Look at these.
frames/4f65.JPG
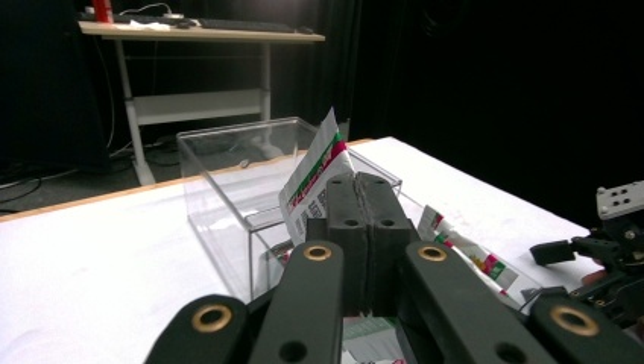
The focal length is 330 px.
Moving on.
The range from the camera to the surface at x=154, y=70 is sixty-seven inches.
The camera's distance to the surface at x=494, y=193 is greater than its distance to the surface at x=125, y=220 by six inches.
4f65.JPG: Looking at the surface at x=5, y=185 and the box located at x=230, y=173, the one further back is the surface at x=5, y=185.
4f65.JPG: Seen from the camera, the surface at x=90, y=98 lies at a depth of fifty-two inches.
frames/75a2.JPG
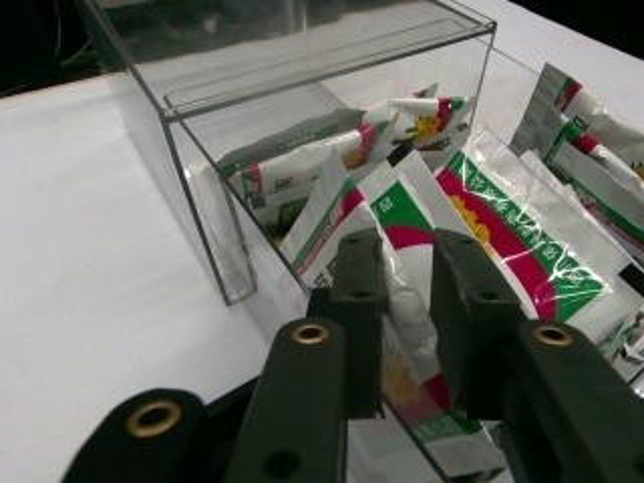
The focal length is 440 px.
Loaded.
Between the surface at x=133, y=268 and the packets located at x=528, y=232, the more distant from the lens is the surface at x=133, y=268.
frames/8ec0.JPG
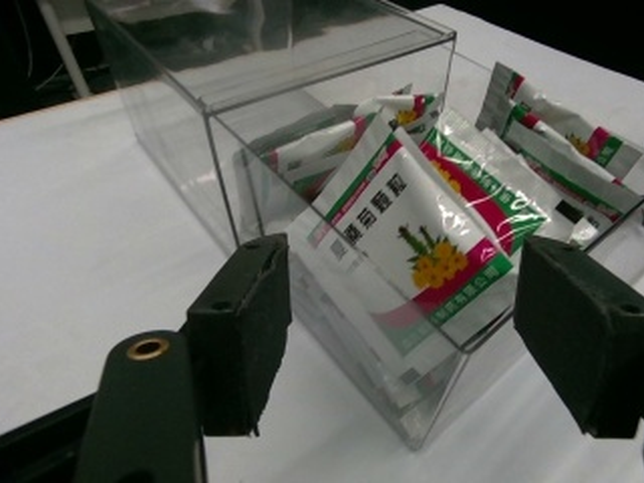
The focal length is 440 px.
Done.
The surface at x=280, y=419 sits eight inches from the camera.
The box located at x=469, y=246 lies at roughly six inches from the camera.
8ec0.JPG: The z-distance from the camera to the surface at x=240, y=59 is fifteen inches.
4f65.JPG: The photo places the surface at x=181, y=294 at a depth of twelve inches.
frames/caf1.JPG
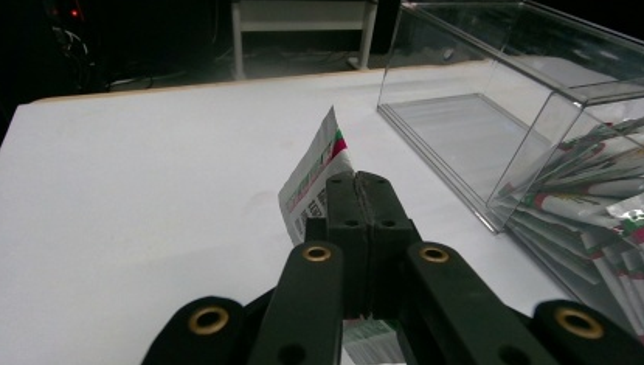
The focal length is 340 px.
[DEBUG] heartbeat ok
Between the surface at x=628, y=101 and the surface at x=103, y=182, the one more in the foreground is the surface at x=628, y=101.
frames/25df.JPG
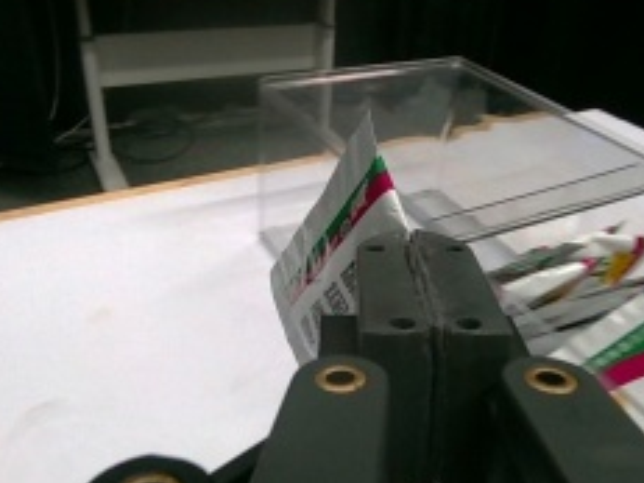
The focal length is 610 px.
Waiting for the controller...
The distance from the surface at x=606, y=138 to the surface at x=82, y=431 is twelve inches.
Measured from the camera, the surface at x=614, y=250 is twelve inches away.
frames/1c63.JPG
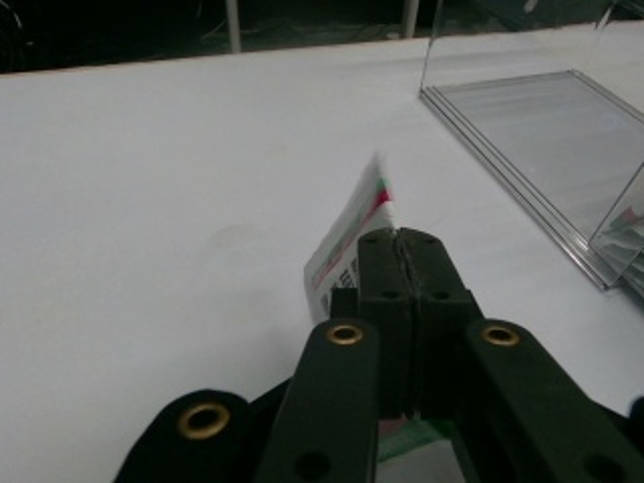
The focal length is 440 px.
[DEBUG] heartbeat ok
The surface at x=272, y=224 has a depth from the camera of eight inches.
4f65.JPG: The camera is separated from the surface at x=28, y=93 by fifty-two inches.
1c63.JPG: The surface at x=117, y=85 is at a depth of twelve inches.
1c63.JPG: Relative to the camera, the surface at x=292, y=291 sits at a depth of seven inches.
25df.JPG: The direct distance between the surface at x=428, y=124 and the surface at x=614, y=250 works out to seven inches.
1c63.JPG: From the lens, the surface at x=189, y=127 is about eleven inches away.
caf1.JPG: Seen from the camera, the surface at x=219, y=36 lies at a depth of sixty-eight inches.
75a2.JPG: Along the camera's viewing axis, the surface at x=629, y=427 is two inches out.
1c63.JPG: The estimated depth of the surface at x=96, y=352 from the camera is seven inches.
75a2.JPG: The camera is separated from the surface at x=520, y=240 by five inches.
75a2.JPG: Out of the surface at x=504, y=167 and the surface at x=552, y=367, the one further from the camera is the surface at x=504, y=167.
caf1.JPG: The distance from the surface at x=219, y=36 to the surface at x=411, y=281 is seventy-five inches.
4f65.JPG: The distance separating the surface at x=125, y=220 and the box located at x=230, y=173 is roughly five inches.
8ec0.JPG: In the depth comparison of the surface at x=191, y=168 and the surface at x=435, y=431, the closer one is the surface at x=435, y=431.
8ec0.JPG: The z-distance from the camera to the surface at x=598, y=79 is seventeen inches.
